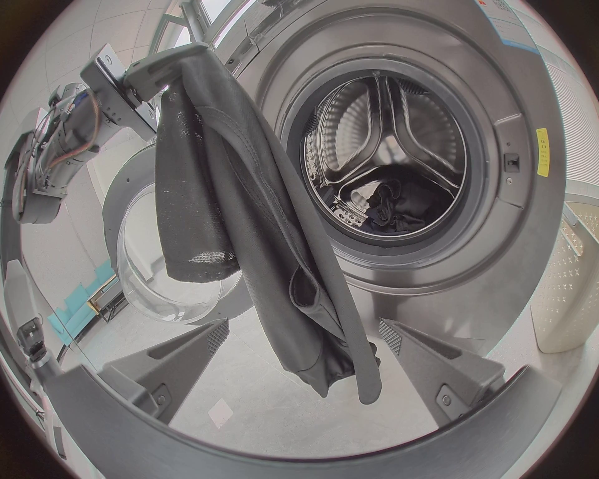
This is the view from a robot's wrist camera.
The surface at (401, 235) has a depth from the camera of 294 mm.
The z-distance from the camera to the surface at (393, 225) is 326 mm.
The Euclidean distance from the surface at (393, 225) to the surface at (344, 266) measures 142 mm.
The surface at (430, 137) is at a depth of 298 mm.
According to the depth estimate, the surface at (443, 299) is 221 mm from the camera.
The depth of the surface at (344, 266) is 341 mm.
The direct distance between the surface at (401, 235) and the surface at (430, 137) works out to 282 mm.
